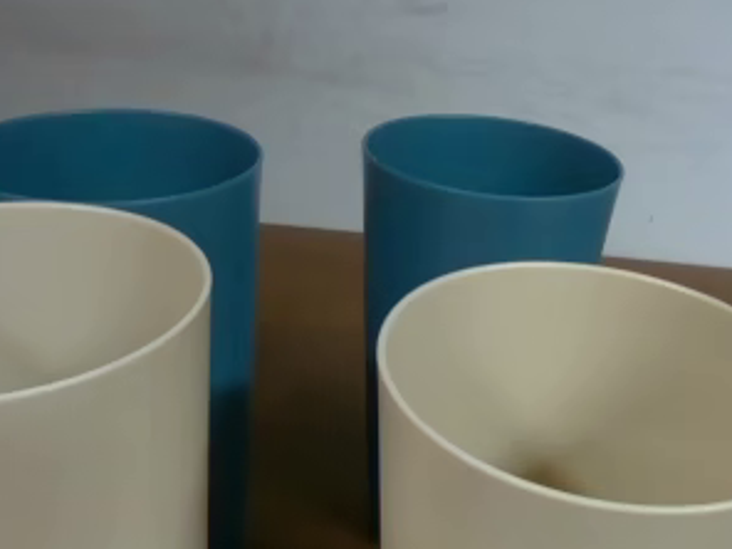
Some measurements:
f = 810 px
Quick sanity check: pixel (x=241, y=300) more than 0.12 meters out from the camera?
yep

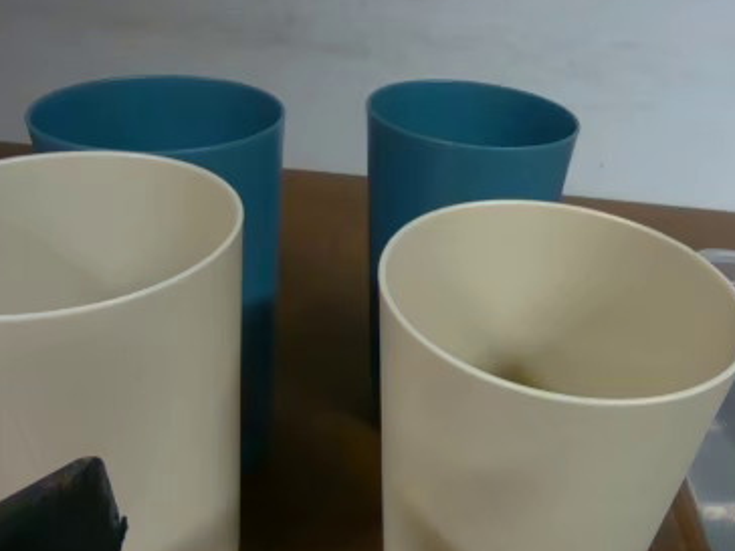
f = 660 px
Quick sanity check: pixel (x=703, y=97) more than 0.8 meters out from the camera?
nope

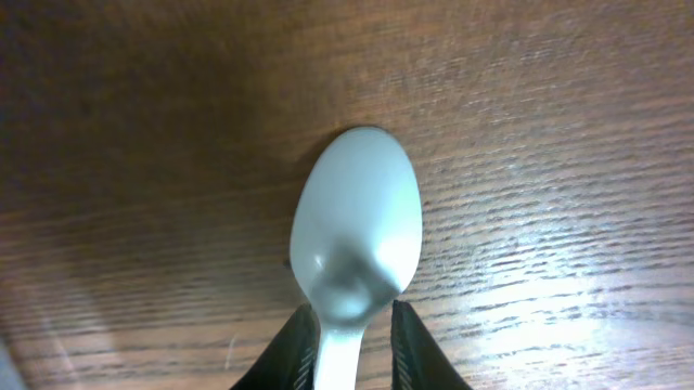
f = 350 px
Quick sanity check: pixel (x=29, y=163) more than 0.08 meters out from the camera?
yep

